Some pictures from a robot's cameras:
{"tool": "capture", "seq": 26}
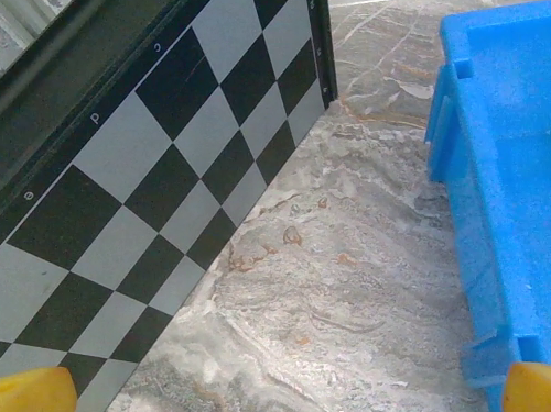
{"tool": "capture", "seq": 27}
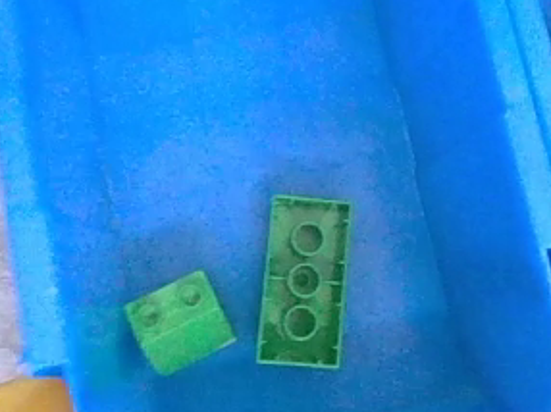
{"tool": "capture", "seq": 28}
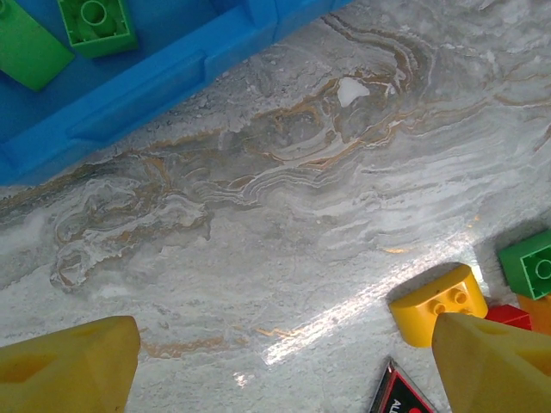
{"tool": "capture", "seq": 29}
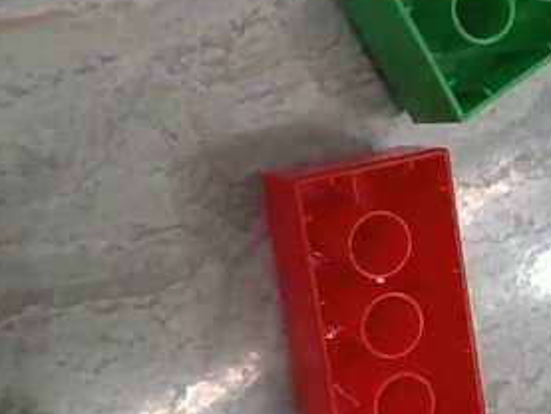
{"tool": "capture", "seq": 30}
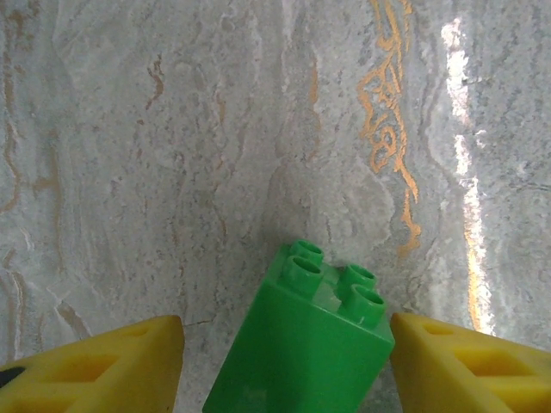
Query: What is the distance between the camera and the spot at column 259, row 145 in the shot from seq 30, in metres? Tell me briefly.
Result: That's 0.10 m.
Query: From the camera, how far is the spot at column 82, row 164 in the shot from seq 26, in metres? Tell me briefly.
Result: Its depth is about 0.18 m.
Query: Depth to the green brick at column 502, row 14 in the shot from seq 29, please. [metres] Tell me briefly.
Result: That's 0.16 m.
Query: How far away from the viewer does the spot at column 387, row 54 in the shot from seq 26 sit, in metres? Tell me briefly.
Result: Maybe 0.37 m.
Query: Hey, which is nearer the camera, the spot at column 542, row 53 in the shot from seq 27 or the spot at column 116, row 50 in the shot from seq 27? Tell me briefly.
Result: The nearer one is the spot at column 542, row 53 in the shot from seq 27.
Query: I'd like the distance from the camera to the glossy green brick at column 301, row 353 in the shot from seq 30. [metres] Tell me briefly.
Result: About 0.07 m from the camera.
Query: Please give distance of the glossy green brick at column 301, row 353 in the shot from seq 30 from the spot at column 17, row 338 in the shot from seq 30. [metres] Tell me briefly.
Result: Approximately 0.11 m.
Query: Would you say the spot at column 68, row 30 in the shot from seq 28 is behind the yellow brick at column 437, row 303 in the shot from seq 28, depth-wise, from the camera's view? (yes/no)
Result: no
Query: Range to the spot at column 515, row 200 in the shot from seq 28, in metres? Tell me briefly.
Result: Estimated at 0.24 m.
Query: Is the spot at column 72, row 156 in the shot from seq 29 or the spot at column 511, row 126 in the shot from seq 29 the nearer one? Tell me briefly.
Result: Looks like the spot at column 72, row 156 in the shot from seq 29.
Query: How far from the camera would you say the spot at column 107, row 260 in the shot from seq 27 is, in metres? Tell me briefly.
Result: Around 0.28 m.
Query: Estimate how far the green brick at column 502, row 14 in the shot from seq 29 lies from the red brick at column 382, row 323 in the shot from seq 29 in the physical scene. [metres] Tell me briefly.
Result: Somewhere around 0.06 m.
